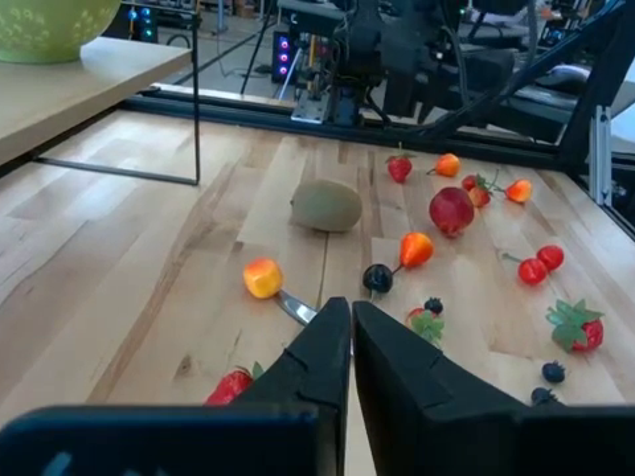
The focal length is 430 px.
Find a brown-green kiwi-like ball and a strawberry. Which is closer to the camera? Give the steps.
Brown-green kiwi-like ball: at (327, 202), depth ≈ 42.4 cm
Strawberry: at (577, 332), depth ≈ 32.6 cm
Depths: 32.6 < 42.4
Closer: strawberry
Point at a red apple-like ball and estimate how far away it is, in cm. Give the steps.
Position in the image: (450, 206)
Edge pixels: (436, 194), (467, 225)
Apparent span = √((467 - 436)² + (225 - 194)²) = 44 px
Physical span ≈ 4.6 cm
Distance from the camera = focal length × physical span / apparent span = 430 × 4.6 / 44 = 45.0 cm
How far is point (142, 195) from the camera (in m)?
0.46
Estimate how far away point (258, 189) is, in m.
0.51
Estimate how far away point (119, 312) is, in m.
0.31
